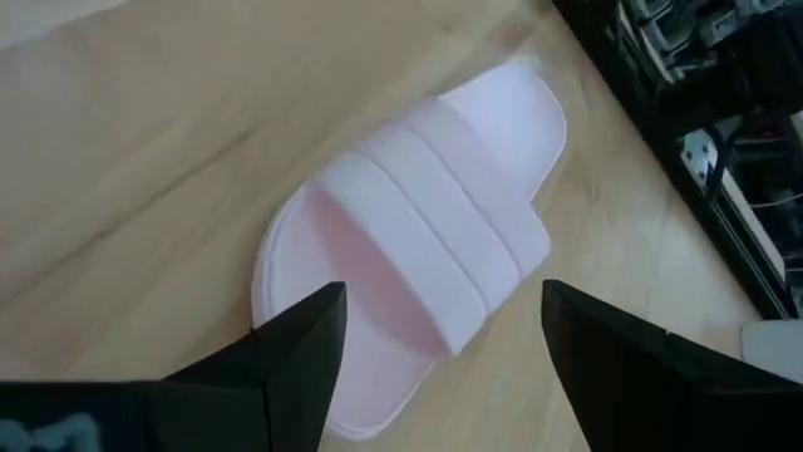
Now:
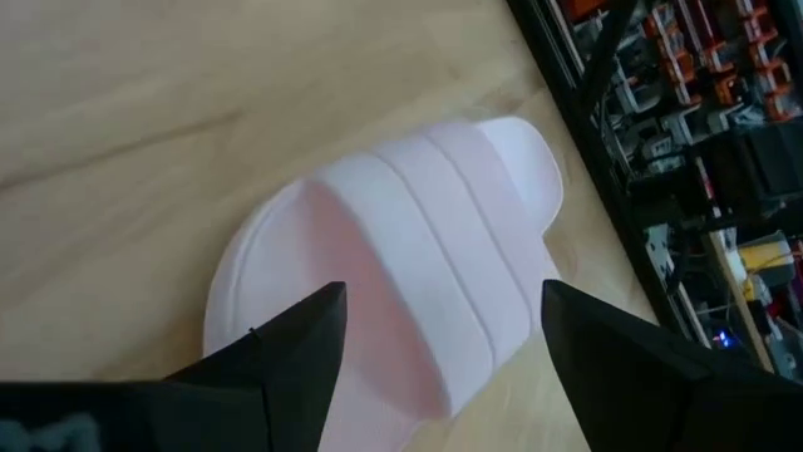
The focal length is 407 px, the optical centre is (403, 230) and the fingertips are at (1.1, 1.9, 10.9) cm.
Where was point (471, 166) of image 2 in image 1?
[445, 143]
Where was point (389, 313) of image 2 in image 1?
[393, 285]
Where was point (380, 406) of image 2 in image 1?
[403, 350]
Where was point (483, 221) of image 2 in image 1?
[467, 196]
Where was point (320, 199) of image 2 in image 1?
[322, 203]
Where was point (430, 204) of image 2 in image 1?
[414, 188]
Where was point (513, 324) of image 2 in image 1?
[500, 273]
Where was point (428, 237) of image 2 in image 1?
[418, 222]
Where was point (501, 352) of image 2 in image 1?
[492, 298]
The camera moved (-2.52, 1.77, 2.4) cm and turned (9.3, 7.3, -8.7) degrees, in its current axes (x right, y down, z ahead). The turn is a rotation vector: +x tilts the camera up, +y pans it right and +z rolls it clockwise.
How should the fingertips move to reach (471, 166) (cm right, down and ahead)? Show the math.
Match in image 1: (445, 143)
Lens distortion: small
With the camera's turn undone = (445, 143) rotated by (-9.3, -7.3, 8.7) degrees = (400, 214)
Disparity in x = 400 - 471 = -71 px
Pixels from centre = 400 - 403 = -3 px
Depth = (focal length · move right - pixels from centre · move ahead) / disparity = (407 · (-2.52) - (-3) · 2.4) / (-71) = (-1025.64 - (-7.2)) / (-71) = -1018.44 / (-71) = 14.3 cm
Right of the camera = (x - centre x) · depth / focal length = (471 - 403) · 14.3 / 407 = 2.4 cm
Down from the camera = (y - centre y) · depth / focal length = (166 - 230) · 14.3 / 407 = -2.2 cm
Offset = (right, down, depth) - fingertips = (2.4, -2.2, 14.3) - (1.1, 1.9, 10.9) = (1.3, -4.1, 3.4) cm
Between the fingers? no
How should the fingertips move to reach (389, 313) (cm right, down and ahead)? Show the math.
Match in image 1: (393, 285)
Lens distortion: small
With the camera's turn undone = (393, 285) rotated by (-9.3, -7.3, 8.7) degrees = (326, 349)
Disparity in x = 326 - 389 = -63 px
Pixels from centre = 326 - 403 = -77 px
Depth = (focal length · move right - pixels from centre · move ahead) / disparity = (407 · (-2.52) - (-77) · 2.4) / (-63) = (-1025.64 - (-184.8)) / (-63) = -840.84 / (-63) = 13.3 cm
Right of the camera = (x - centre x) · depth / focal length = (389 - 403) · 13.3 / 407 = -0.5 cm
Down from the camera = (y - centre y) · depth / focal length = (313 - 230) · 13.3 / 407 = 2.7 cm
Offset = (right, down, depth) - fingertips = (-0.5, 2.7, 13.3) - (1.1, 1.9, 10.9) = (-1.6, 0.8, 2.4) cm
Between the fingers? no
